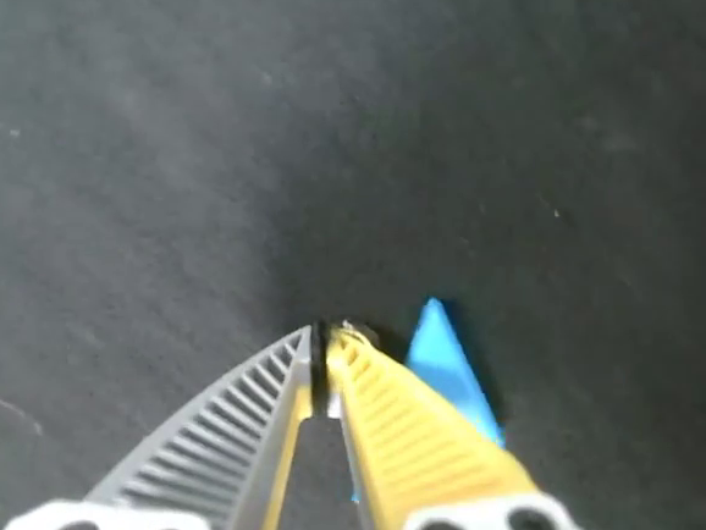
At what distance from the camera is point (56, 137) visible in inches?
4.57

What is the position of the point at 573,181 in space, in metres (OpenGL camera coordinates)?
(0.041, 0.016, -0.105)

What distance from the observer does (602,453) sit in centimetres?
12.4

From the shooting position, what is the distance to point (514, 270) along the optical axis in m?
0.112

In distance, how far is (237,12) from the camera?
0.337 feet

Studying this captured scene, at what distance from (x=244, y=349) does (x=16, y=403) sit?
64 mm

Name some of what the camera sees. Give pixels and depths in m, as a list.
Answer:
- blue triangle [447, 366]: 0.118 m

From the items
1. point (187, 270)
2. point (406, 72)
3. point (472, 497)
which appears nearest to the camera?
point (472, 497)

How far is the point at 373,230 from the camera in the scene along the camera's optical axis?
11.3 cm

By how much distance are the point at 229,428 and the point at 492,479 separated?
43mm

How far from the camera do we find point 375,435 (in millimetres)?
94

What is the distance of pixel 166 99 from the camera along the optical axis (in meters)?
0.110

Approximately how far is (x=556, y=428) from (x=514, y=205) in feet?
0.168

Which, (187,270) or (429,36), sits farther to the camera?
(187,270)

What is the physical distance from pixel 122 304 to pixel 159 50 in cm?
5.7

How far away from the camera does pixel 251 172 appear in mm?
113

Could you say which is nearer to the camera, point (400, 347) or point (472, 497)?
point (472, 497)

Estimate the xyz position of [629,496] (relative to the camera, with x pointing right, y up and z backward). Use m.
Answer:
(0.062, -0.052, -0.126)
